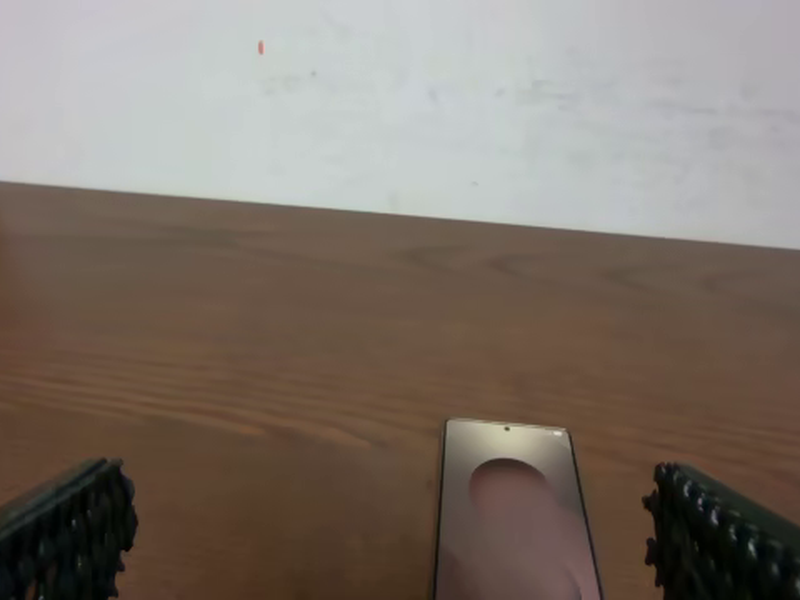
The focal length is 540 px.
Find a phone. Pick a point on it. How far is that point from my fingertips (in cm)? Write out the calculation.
Where the fingertips would meet: at (397, 492), depth ≈ 9.5 cm
Phone: at (515, 552), depth ≈ 26.8 cm
Ahead = object depth − fingertip depth = 26.8 − 9.5 = 17.3 cm
Right of the fingertips ≈ 5.7 cm
Down from the fingertips ≈ 9.2 cm
Distance = √(ahead² + right² + down²) = √(17.3² + 5.7² + 9.2²) = 20.4 cm
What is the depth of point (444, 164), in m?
0.589
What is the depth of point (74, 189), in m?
0.634
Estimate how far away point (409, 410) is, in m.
0.352
